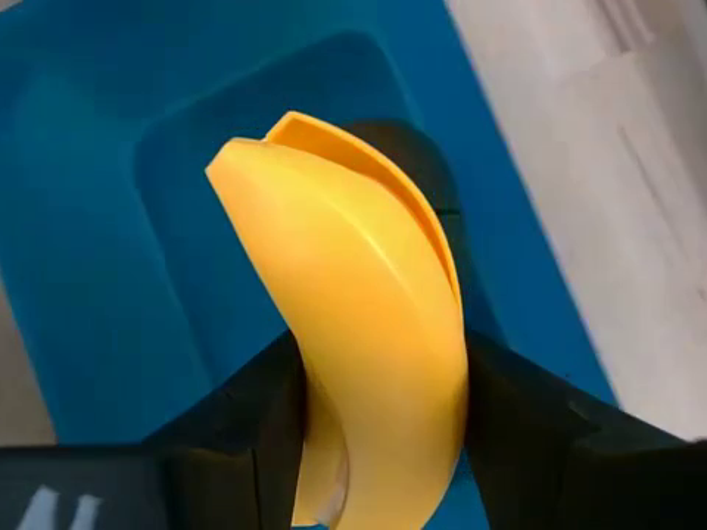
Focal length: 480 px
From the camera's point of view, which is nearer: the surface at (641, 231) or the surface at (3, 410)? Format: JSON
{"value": "surface at (641, 231)"}
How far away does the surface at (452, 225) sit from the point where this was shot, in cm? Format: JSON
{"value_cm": 15.2}
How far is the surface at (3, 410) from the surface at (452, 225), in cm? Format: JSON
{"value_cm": 19.6}
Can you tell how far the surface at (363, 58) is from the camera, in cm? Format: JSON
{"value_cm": 17.1}
